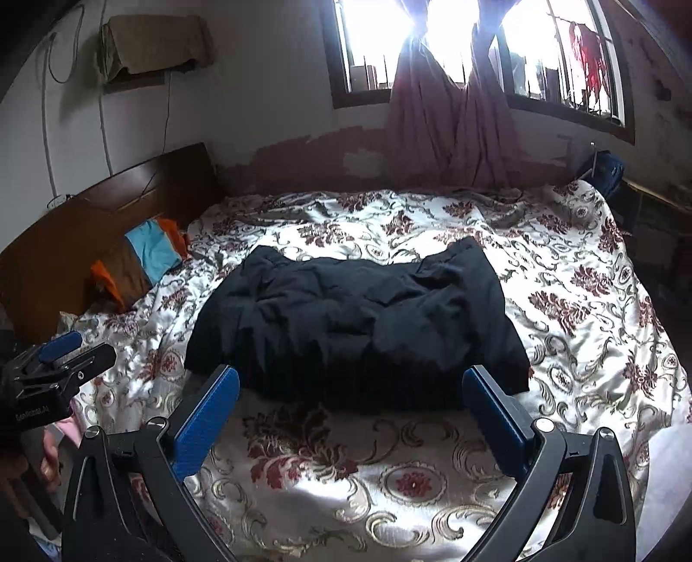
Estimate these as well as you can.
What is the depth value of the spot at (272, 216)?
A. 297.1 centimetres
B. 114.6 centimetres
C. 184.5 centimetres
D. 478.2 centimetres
B

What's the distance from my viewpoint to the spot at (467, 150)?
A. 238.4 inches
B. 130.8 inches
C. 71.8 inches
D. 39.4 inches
D

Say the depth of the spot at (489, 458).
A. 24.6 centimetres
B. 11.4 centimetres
A

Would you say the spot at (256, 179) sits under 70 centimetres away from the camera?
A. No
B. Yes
A

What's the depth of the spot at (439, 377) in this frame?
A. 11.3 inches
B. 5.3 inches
A

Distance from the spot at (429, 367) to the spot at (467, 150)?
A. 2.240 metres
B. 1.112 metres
B

